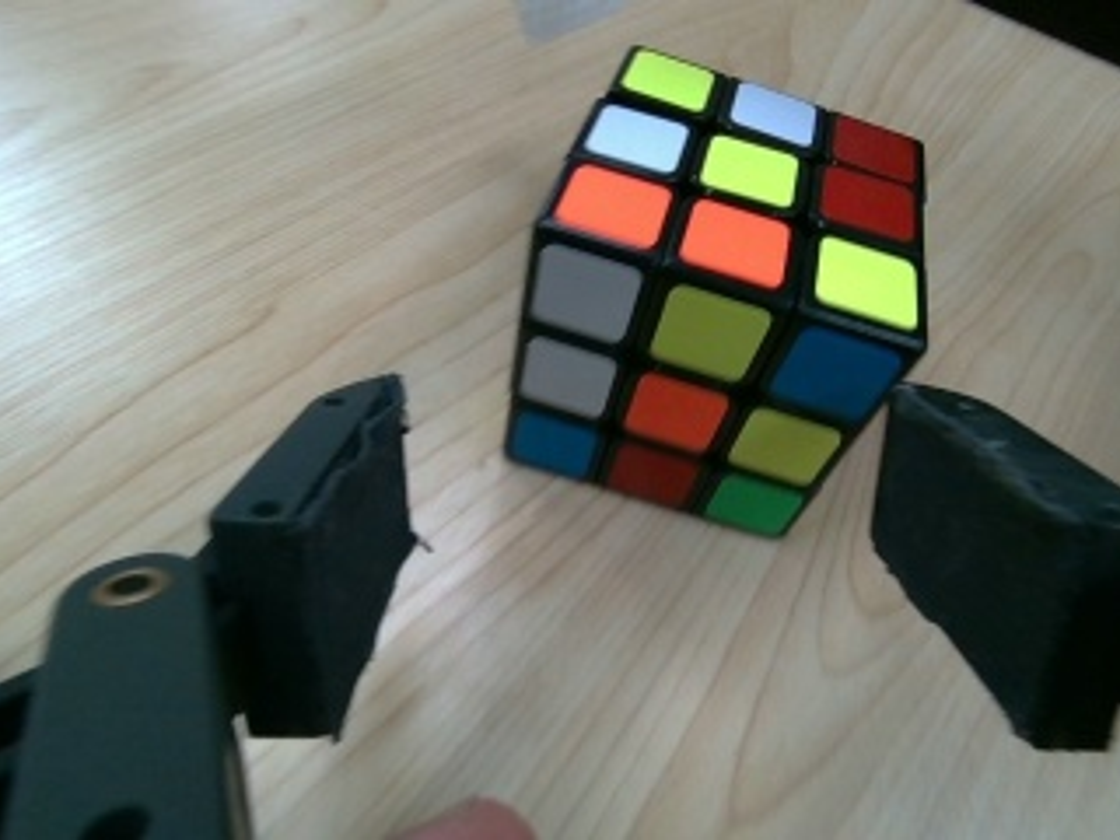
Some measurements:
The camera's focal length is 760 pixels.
**Question:** Sanity check: how long is the cube really?
a: 0.055 m
b: 0.078 m
c: 0.038 m
**Answer:** b

**Question:** How wide is the cube, so I know how far to open the claw?
a: 0.033 m
b: 0.054 m
**Answer:** b

**Question:** For this image, determine the depth of the cube.
a: 0.109 m
b: 0.050 m
**Answer:** a

